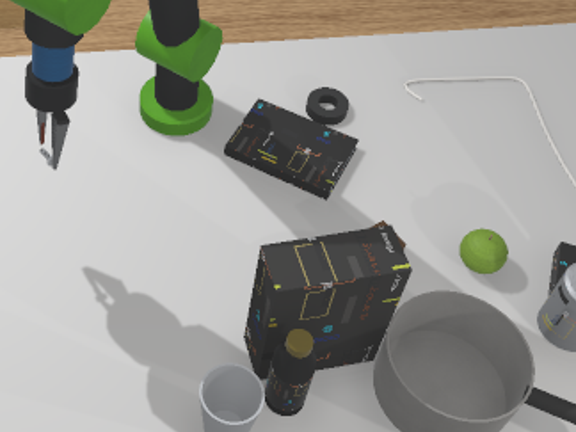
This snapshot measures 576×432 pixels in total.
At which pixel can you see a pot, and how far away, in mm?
(477, 379), 1228 mm

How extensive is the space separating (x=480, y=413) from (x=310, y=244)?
1.084 ft

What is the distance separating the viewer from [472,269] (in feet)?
4.293

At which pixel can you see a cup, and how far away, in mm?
(230, 402), 1135 mm

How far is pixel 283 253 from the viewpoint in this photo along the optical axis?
1.038 meters

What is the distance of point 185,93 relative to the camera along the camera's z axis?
136.1 cm

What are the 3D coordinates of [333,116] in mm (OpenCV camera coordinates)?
(69, -159, 1445)

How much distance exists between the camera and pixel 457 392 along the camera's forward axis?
121.3 centimetres

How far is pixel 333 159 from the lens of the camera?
1.391 metres

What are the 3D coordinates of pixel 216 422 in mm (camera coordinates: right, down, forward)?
(-85, 232, 1042)

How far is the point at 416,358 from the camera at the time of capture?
1232 mm

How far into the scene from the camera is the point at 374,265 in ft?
3.429

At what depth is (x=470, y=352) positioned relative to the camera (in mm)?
1249
